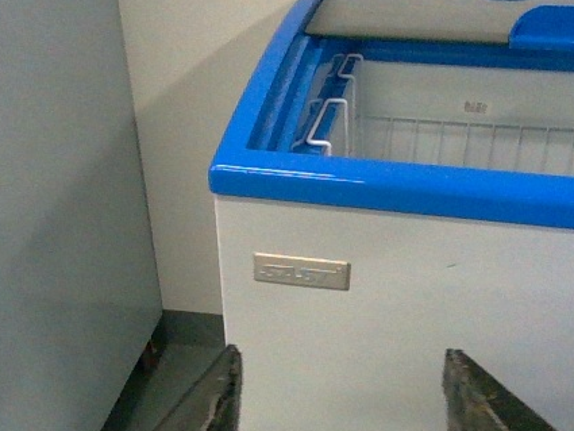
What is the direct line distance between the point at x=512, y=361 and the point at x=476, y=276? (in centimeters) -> 8.1cm
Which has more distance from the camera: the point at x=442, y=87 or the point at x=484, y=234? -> the point at x=442, y=87
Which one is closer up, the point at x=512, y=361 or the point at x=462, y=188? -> the point at x=462, y=188
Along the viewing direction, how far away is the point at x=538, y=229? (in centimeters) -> 33.7cm
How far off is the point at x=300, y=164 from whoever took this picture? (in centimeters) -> 36.1cm
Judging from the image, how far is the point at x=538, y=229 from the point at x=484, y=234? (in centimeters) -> 3.3cm
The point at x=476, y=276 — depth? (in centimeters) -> 36.1cm
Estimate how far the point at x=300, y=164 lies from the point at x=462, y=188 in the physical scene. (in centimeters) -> 10.5cm
